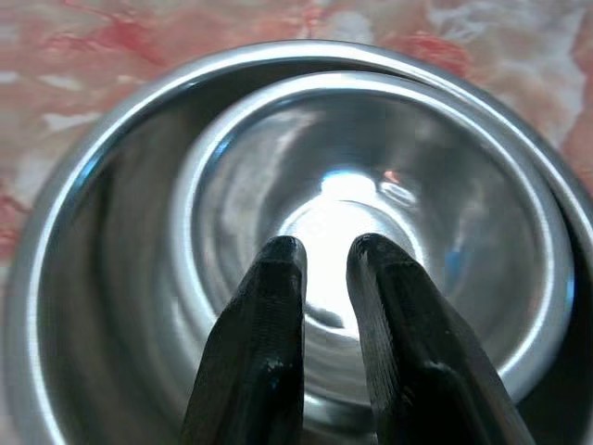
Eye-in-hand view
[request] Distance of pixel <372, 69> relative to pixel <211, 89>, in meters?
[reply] 0.060 m.
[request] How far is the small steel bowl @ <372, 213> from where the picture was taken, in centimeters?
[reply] 15.8 cm.
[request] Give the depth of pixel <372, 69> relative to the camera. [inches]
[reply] 5.6 in.
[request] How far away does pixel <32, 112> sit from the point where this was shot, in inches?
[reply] 7.4 in.
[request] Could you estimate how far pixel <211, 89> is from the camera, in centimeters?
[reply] 13.3 cm.
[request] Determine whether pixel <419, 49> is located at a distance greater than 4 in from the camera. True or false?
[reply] True.
